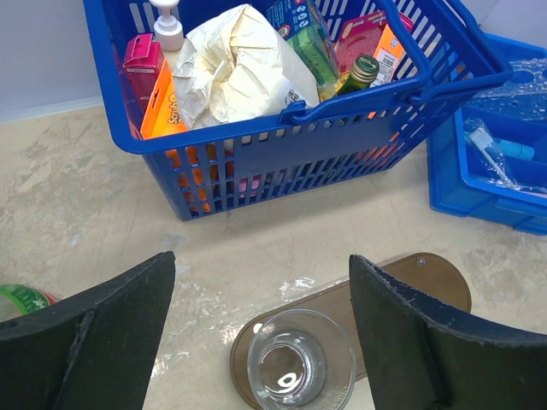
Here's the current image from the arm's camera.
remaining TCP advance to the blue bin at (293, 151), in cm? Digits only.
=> 19.1
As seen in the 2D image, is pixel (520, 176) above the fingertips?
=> yes
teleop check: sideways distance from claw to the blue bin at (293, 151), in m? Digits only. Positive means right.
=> 0.025
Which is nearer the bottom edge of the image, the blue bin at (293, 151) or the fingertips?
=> the fingertips
